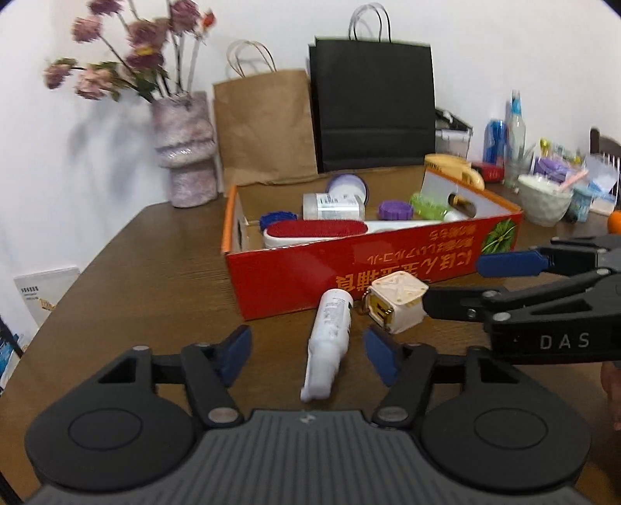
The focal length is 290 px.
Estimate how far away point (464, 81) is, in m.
0.581
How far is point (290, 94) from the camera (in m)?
0.524
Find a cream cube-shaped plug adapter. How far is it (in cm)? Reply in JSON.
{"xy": [395, 306], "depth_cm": 21.4}
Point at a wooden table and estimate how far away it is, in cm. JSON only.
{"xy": [155, 280], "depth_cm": 32.9}
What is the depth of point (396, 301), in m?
0.216
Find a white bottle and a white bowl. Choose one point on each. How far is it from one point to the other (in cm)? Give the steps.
White bottle: at (330, 342), depth ≈ 19.5 cm
White bowl: at (543, 198), depth ≈ 36.3 cm
Gap in the image plane ≈ 41.5 cm
Depth gap = 36.3 − 19.5 = 16.8 cm
Distance = √(gap in the image plane² + depth gap²) = √(41.5² + 16.8²) = 44.8 cm
